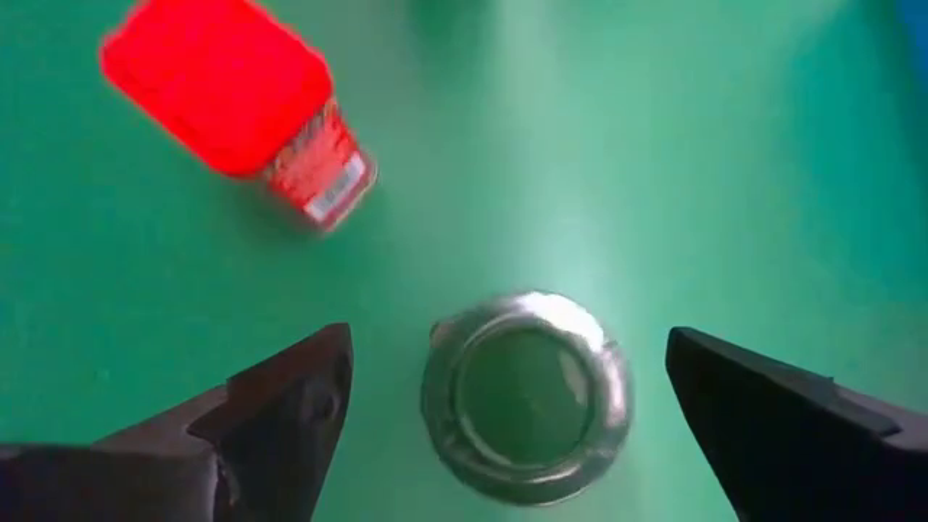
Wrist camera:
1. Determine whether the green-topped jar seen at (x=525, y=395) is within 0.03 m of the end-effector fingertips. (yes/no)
Yes
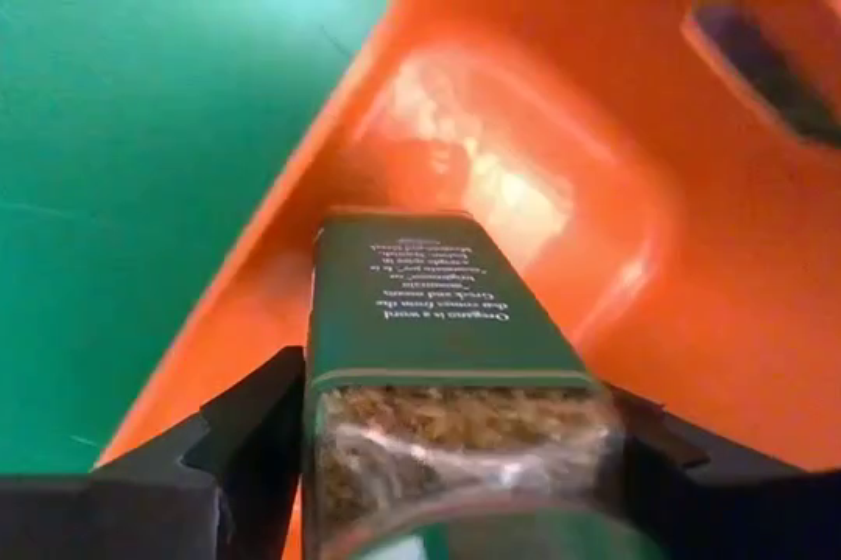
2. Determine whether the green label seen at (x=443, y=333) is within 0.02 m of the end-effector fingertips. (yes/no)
No
